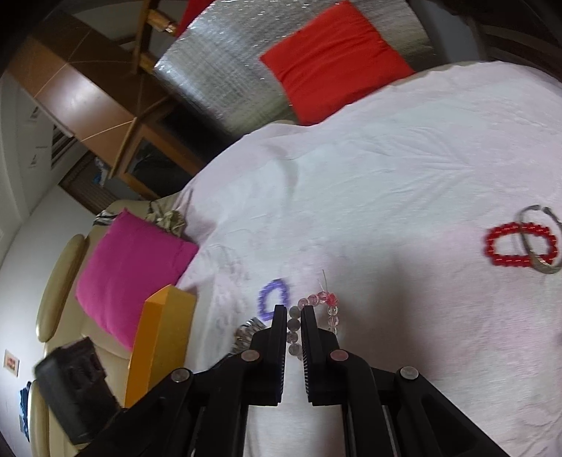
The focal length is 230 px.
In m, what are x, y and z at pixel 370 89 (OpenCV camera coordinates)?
(0.227, -0.370, 0.478)

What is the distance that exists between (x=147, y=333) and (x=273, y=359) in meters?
0.509

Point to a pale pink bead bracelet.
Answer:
[320, 300]

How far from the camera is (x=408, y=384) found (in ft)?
0.178

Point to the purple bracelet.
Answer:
(273, 298)

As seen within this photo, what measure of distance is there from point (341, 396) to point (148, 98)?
1.092 m

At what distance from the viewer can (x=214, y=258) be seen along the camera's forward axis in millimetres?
421

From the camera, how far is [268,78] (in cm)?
72.9

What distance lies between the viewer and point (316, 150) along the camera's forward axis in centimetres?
38.9

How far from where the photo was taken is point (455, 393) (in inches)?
3.16

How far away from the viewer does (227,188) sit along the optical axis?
0.540 m

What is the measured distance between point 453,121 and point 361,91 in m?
0.358

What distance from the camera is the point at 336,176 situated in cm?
30.3

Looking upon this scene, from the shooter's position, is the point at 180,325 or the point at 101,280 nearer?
the point at 180,325

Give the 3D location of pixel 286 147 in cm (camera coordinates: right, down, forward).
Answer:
(1.1, -17.4, 46.2)

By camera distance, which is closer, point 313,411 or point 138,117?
point 313,411

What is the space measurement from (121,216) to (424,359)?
32.39 inches

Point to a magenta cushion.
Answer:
[131,256]

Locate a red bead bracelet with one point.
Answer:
[521, 244]

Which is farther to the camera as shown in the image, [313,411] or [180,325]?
[180,325]

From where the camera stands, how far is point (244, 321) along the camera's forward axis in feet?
0.847

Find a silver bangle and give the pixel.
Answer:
(544,241)
